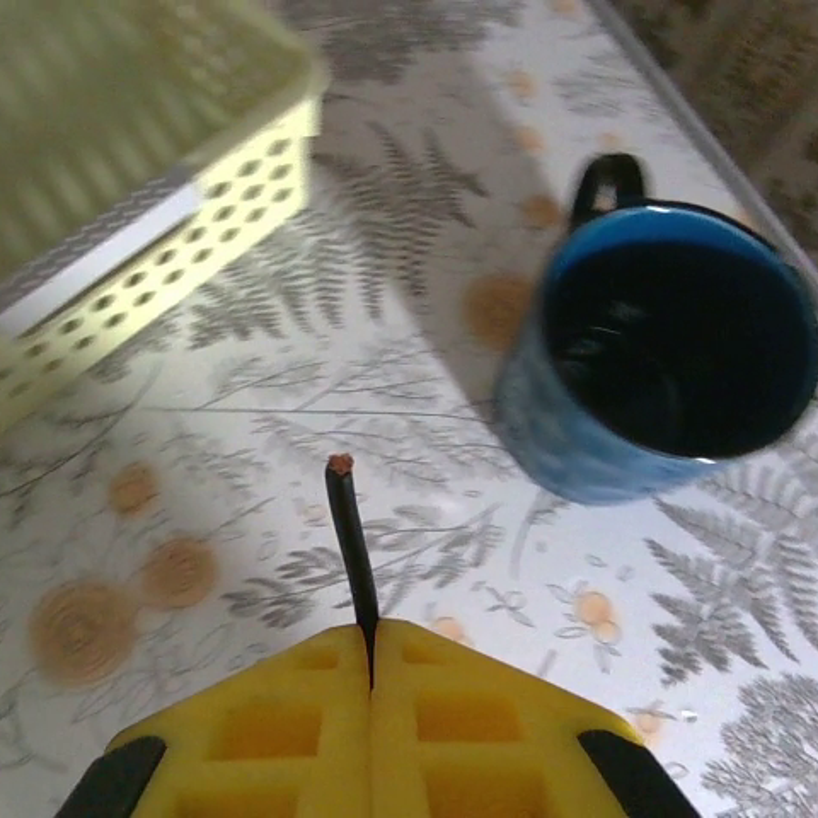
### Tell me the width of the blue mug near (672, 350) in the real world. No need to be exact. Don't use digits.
nine centimetres

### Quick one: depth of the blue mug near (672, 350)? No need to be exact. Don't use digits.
twenty-seven centimetres

